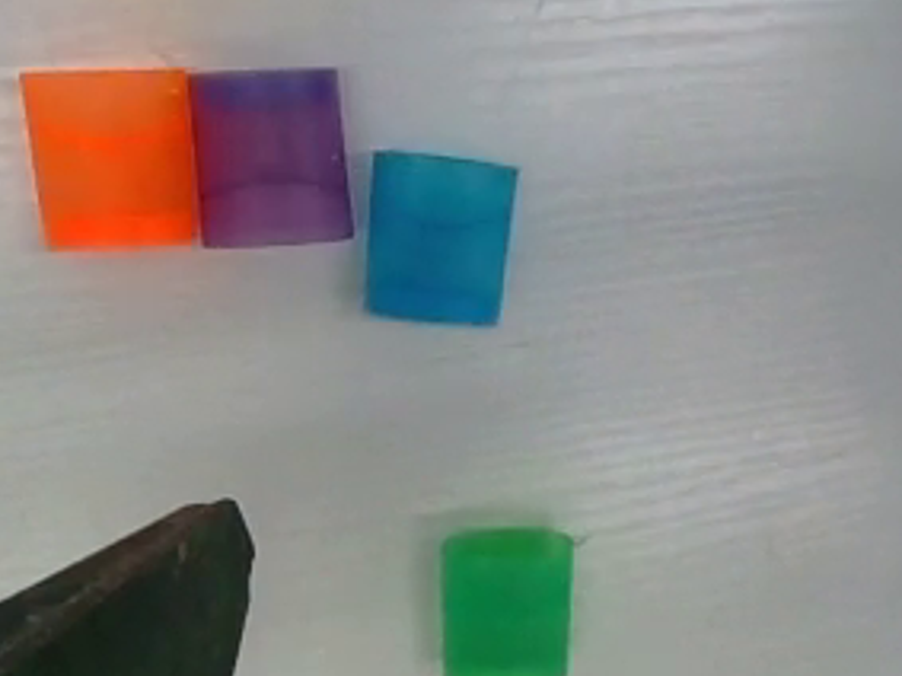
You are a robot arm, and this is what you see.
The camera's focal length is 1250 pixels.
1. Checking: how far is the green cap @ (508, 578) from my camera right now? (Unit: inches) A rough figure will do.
10 inches
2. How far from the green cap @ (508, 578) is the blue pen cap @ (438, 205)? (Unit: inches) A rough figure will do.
3 inches
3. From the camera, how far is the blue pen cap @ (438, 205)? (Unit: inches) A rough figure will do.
9 inches
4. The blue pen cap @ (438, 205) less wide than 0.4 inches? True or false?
False
